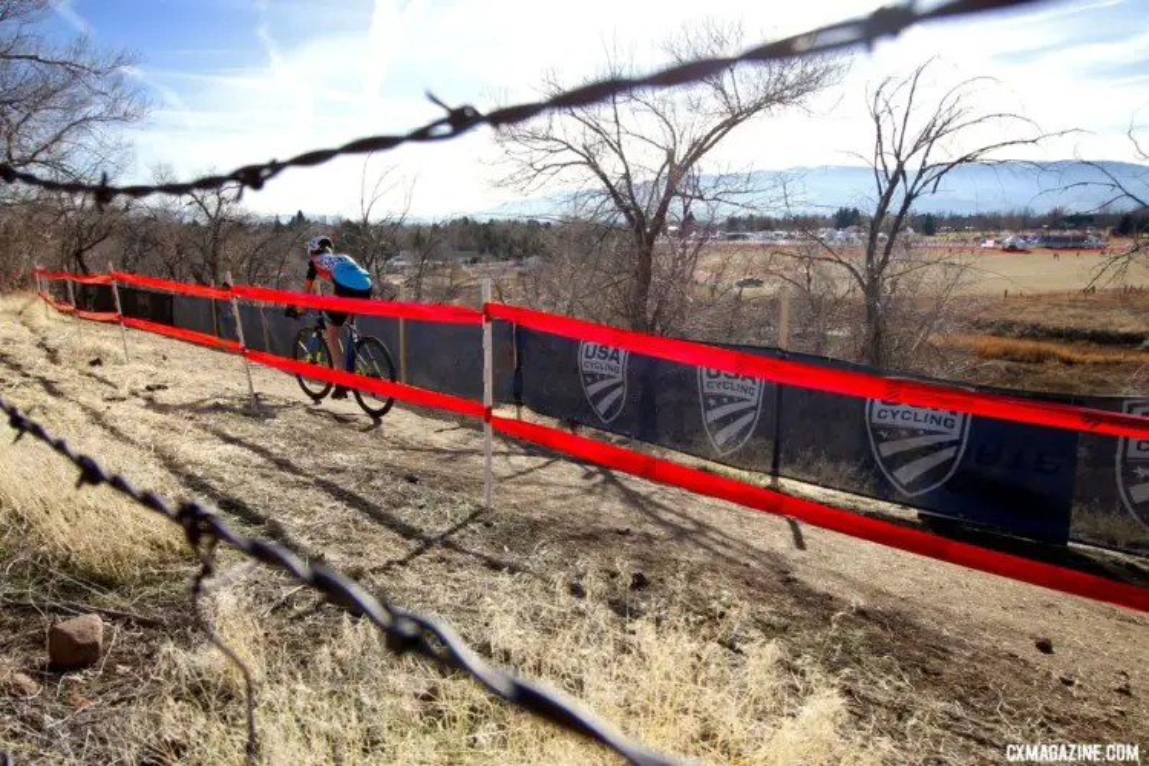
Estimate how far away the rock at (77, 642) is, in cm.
284.2
